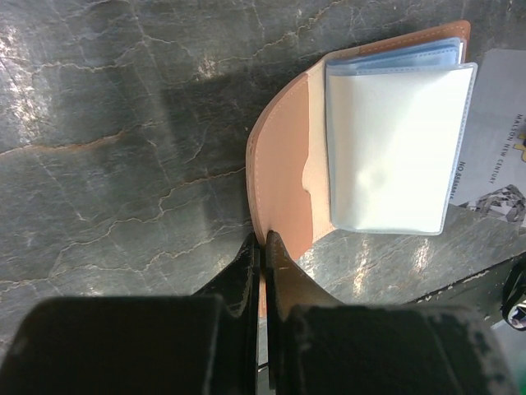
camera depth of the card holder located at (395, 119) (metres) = 0.15
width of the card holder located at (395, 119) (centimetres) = 6
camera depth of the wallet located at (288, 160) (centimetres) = 15
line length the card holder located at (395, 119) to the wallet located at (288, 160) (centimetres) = 5
